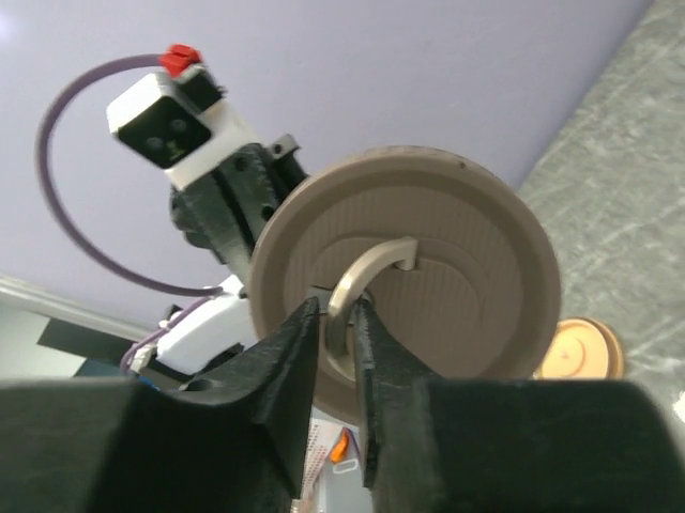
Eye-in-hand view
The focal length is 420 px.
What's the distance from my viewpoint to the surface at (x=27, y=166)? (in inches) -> 27
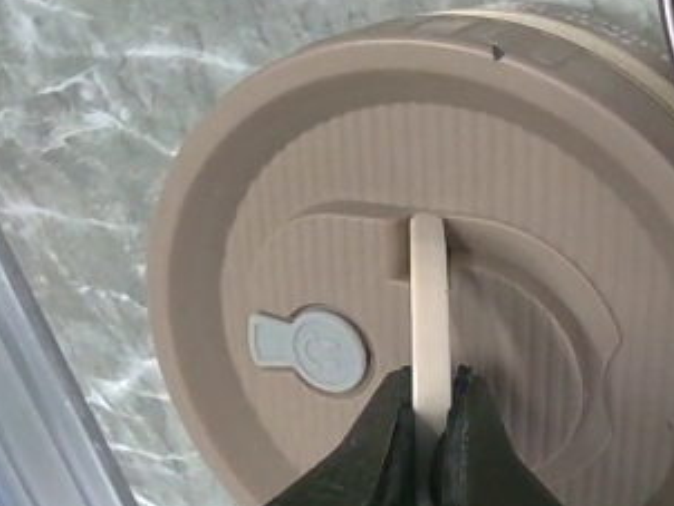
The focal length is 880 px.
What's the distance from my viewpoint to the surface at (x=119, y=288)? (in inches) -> 12
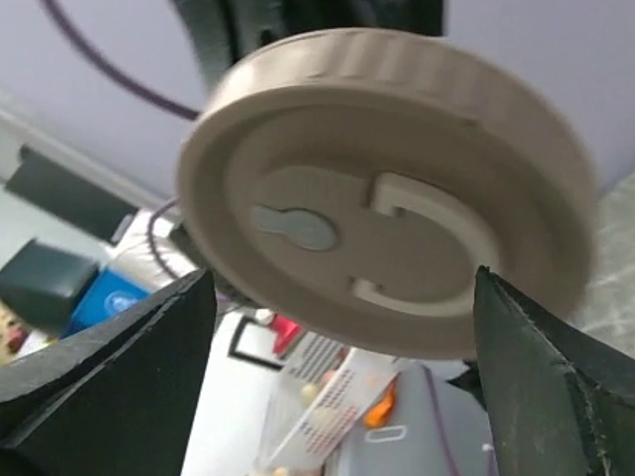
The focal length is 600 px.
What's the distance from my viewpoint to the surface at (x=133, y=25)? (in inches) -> 30
